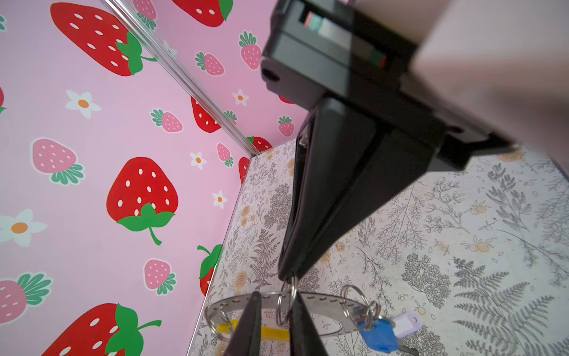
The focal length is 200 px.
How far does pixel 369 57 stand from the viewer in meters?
0.07

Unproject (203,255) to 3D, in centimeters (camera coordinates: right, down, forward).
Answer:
(-22.9, 20.1, 63.0)

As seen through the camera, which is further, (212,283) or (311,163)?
(212,283)

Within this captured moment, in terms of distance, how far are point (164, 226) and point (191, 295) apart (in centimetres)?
20.2

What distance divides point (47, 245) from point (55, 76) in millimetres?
349

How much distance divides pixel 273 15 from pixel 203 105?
2.525 feet

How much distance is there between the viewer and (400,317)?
29.9cm

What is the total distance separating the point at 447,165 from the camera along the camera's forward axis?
0.09 m

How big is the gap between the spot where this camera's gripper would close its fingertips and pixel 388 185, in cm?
7.0

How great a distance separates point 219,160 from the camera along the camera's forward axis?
763mm

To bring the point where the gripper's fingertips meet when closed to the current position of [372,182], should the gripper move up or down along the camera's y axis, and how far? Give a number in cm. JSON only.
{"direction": "up", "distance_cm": 5.2}

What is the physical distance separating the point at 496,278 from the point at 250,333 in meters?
0.36

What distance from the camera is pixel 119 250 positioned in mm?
471

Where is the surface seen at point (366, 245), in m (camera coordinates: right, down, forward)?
(0.175, 0.105, 0.384)

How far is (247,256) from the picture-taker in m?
0.56

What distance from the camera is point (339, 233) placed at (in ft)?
0.28

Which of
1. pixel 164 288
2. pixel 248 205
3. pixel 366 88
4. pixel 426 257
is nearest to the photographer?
pixel 366 88

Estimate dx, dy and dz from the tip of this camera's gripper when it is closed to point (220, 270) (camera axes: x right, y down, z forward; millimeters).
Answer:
(-167, 182, 506)

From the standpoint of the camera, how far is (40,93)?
42.2 cm

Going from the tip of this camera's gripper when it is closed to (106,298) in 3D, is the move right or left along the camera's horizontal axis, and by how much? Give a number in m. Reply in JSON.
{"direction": "left", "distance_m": 0.370}

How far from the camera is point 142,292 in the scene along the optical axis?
48.6cm

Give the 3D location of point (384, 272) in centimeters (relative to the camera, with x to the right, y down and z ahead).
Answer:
(18.8, 13.7, 34.3)

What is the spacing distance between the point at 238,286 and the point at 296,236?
0.50 metres

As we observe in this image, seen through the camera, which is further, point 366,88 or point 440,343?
point 440,343

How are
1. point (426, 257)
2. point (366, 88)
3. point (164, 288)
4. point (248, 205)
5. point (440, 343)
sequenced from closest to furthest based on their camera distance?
point (366, 88) < point (440, 343) < point (426, 257) < point (164, 288) < point (248, 205)

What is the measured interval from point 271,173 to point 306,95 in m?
0.64

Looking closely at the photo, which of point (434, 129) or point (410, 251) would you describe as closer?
point (434, 129)
